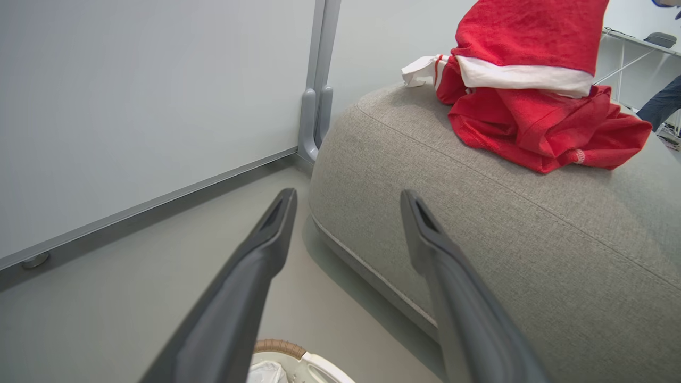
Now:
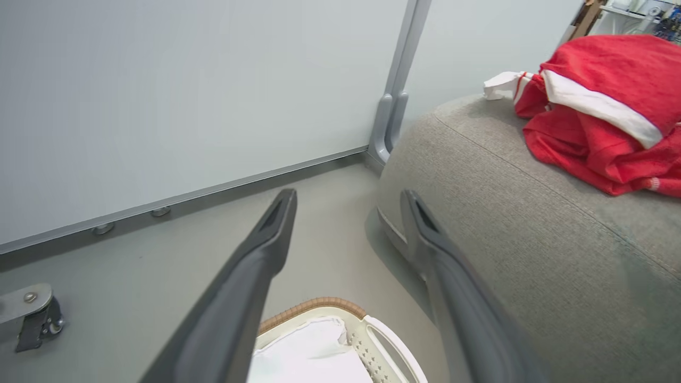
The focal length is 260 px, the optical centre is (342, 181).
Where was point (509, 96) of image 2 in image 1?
[430, 81]
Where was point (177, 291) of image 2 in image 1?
[70, 362]
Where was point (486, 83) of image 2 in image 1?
[404, 70]
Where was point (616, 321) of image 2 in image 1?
[565, 305]
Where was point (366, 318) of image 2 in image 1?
[305, 356]
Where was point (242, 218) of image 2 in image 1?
[153, 251]
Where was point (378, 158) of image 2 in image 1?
[310, 159]
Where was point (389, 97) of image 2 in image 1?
[312, 92]
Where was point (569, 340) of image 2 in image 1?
[521, 330]
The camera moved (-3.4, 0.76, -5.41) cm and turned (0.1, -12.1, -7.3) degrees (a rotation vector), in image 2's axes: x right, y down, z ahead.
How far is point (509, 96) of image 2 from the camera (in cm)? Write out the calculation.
Match in image 1: (430, 81)
Lens distortion: small
Corrected for the turn = (430, 81) rotated by (-0.1, 12.1, 7.3) degrees = (511, 88)
Disparity in y = 88 - 96 = -8 px, too small to triangulate
Depth by eye ≈ 43.1 cm
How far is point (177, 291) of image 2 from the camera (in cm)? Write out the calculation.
Match in image 1: (70, 362)
Lens distortion: too large to triangulate
Depth by eye ≈ 45.1 cm
